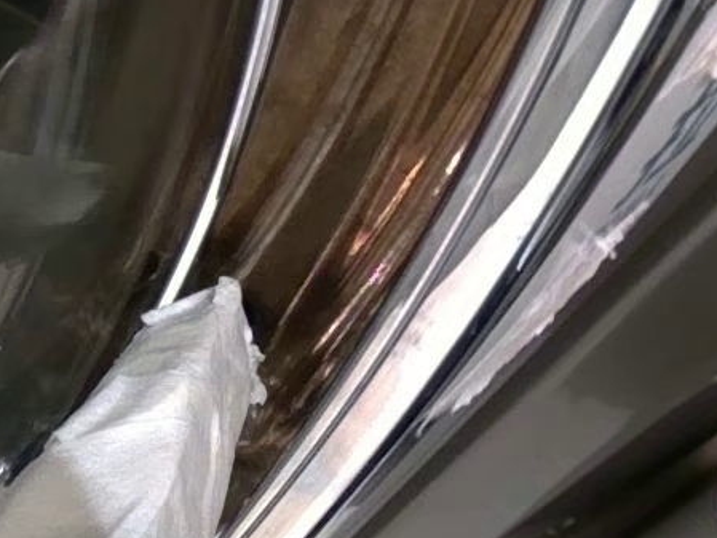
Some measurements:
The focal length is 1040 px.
Of the point at 550,358 and the point at 588,206, which lies nearer to the camera? Use a full sentence. Checking the point at 550,358 against the point at 588,206, the one with less depth is the point at 588,206.
Is it the point at 558,37 or the point at 606,395 that's closer to the camera? Use a full sentence. In this photo, of the point at 558,37 and the point at 606,395, the one closer to the camera is the point at 558,37.
the depth at the point at 620,363? Use a full sentence. The photo places the point at 620,363 at a depth of 34.3cm.
How long would a straight line from the point at 606,395 to the point at 451,214 be? Use a full sentence. Going straight from the point at 606,395 to the point at 451,214 covers 26.5cm.
Find the distance between the point at 452,264 and the camera. Use a full sentence. From the look of it, the point at 452,264 is 11.4cm from the camera.
